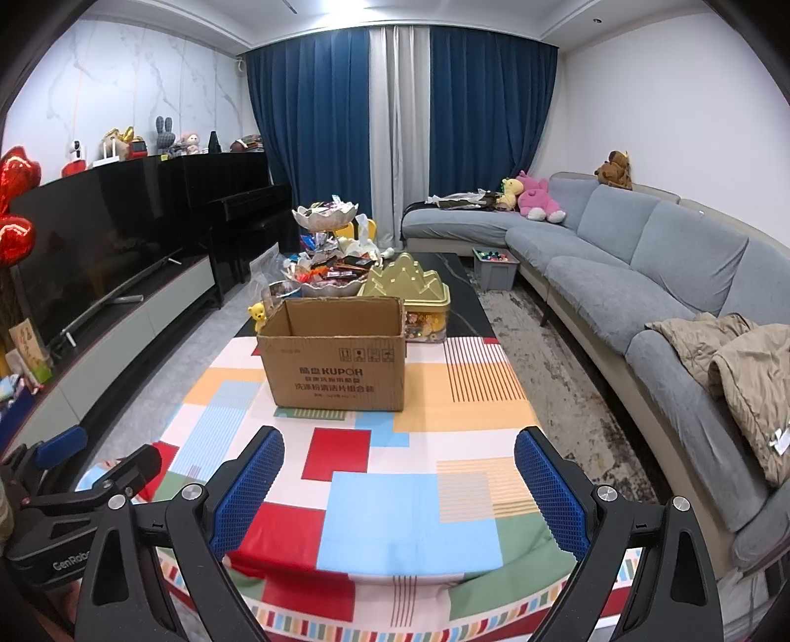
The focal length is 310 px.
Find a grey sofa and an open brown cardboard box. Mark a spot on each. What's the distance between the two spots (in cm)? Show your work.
Grey sofa: at (642, 276), depth ≈ 114.9 cm
Open brown cardboard box: at (340, 360), depth ≈ 45.4 cm
Gap in the image plane ≈ 135.3 cm
Depth gap = 114.9 − 45.4 = 69.5 cm
Straight-line distance = √(gap in the image plane² + depth gap²) = √(135.3² + 69.5²) = 152.1 cm
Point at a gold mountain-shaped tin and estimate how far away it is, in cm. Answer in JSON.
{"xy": [405, 286], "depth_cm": 64.4}
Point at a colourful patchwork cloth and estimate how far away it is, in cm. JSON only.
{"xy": [410, 474], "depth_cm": 40.8}
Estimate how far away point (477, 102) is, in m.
2.123
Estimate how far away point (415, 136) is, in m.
2.348
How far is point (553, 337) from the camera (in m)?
1.437
